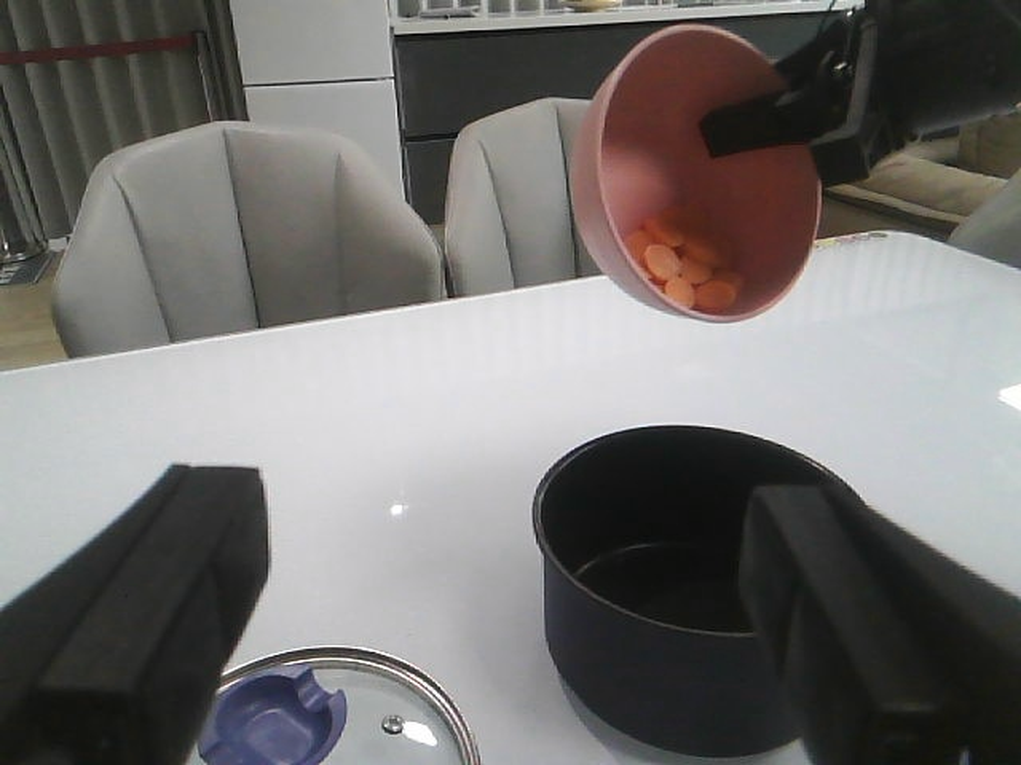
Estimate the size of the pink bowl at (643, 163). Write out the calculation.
Physical size ≈ 13.7 cm
Edges: (666, 310), (731, 34)
Apparent size = √((731 − 666)² + (310 − 34)²) = 284 px
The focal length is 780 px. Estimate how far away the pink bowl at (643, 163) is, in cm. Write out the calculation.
Distance from the camera = focal length × physical size / apparent size = 780 × 13.7 / 284 = 37.6 cm
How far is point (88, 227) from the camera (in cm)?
92.5
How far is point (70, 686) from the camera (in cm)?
6.7
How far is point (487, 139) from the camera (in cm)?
113.6
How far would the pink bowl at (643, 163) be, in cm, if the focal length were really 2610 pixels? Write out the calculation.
Distance from the camera = focal length × physical size / apparent size = 2610 × 13.7 / 284 = 125.9 cm
